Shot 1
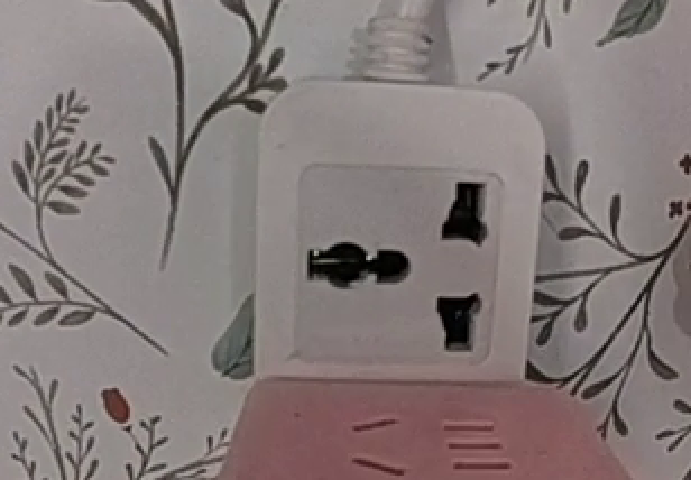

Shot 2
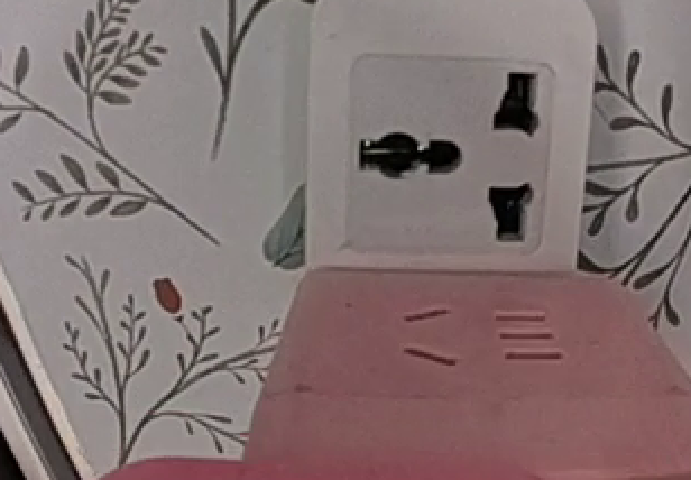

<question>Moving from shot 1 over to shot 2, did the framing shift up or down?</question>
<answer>down</answer>
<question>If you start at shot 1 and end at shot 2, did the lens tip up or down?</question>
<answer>down</answer>
